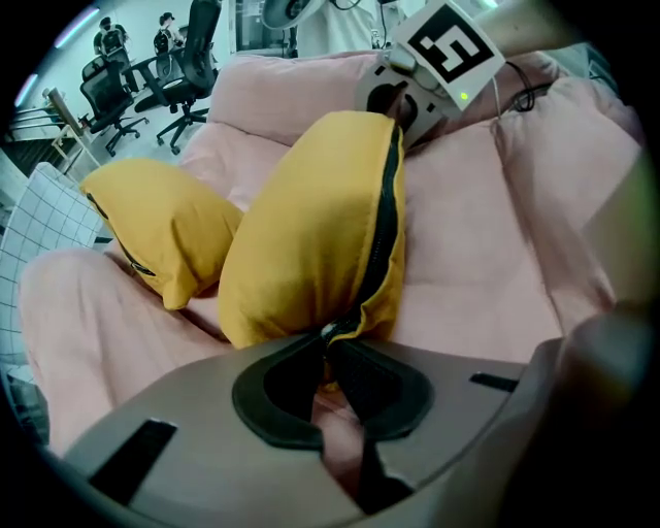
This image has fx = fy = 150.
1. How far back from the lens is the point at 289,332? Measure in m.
0.096
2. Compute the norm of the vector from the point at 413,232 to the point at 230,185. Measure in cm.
34.8
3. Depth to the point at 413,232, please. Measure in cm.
14.4
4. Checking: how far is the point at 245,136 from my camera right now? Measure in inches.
10.3
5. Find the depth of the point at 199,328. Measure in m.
0.143
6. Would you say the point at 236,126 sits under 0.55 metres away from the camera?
Yes.
